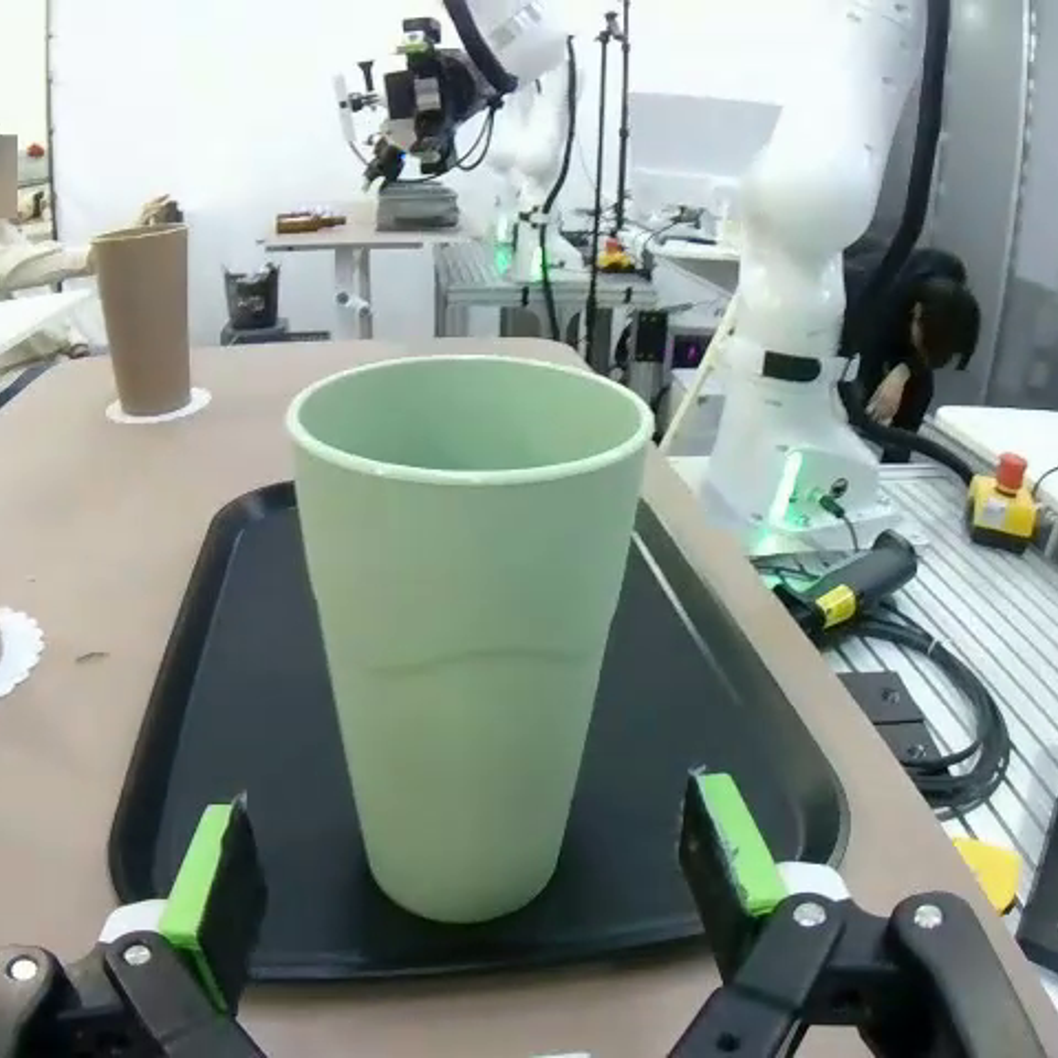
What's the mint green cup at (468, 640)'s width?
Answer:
7.0 cm
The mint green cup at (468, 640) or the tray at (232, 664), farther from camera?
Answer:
The tray
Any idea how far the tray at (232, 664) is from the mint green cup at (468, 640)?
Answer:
21.5 cm
